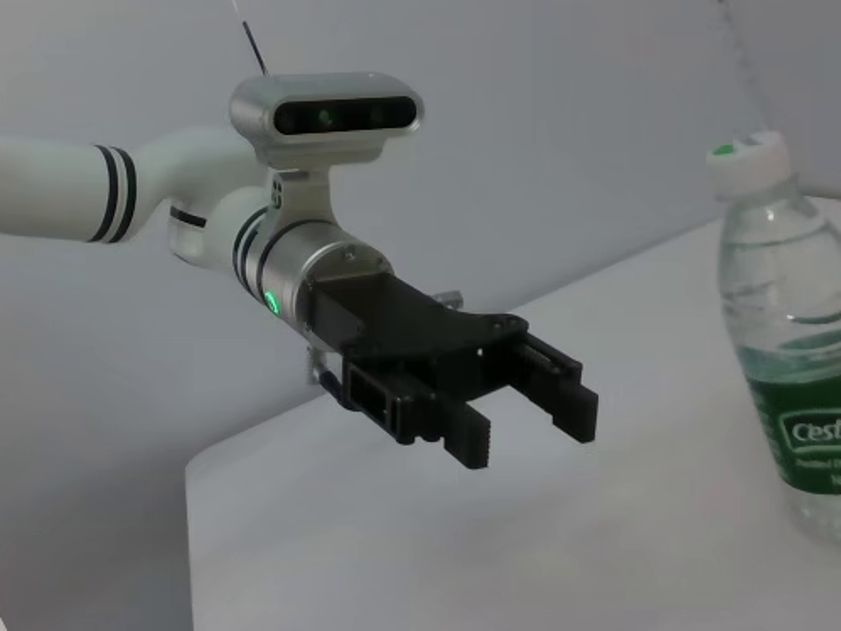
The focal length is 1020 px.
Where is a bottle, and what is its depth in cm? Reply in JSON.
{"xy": [784, 329], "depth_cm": 42.1}
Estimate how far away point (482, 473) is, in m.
0.646
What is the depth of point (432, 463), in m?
0.688
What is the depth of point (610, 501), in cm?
55.4
